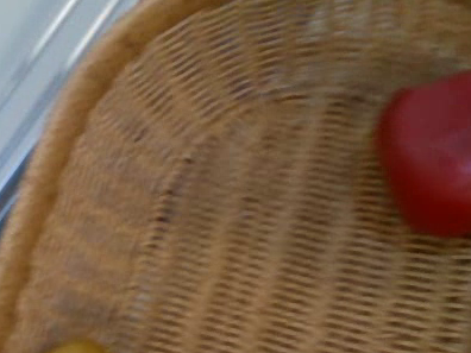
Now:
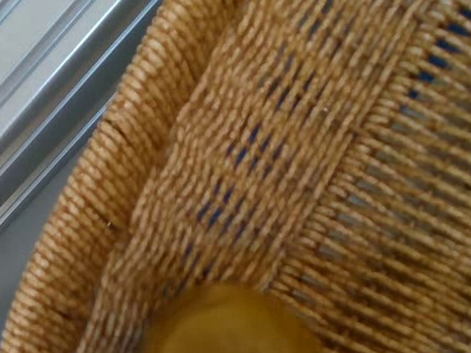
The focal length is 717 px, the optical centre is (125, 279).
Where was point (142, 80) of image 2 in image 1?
[12, 238]
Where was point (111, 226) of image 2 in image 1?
[7, 316]
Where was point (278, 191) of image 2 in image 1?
[98, 288]
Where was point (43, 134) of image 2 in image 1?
out of view
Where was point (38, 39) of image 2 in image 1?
out of view
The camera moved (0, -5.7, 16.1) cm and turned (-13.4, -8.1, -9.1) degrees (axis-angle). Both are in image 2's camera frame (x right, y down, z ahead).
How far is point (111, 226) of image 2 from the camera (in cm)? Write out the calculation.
Match in image 1: (7, 316)
Lens distortion: small
Corrected for the turn = (7, 316) rotated by (13.4, 8.1, 9.1) degrees = (117, 137)
Disparity in y = 137 - 226 = -89 px
Pixels from centre = 137 - 279 = -142 px
Depth = (focal length * move down - pixels from centre * move ahead) / disparity = (717 * (-5.7) - (-142) * 16.1) / (-89) = (-4086.9 - (-2286.2)) / (-89) = -1800.7 / (-89) = 20.2 cm
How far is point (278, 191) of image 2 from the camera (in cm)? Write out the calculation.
Match in image 1: (98, 288)
Lens distortion: small
Corrected for the turn = (98, 288) rotated by (13.4, 8.1, 9.1) degrees = (213, 121)
Disparity in y = 121 - 191 = -70 px
Pixels from centre = 121 - 279 = -158 px
Depth = (focal length * move down - pixels from centre * move ahead) / disparity = (717 * (-5.7) - (-158) * 16.1) / (-70) = (-4086.9 - (-2543.8)) / (-70) = -1543.1 / (-70) = 22.0 cm
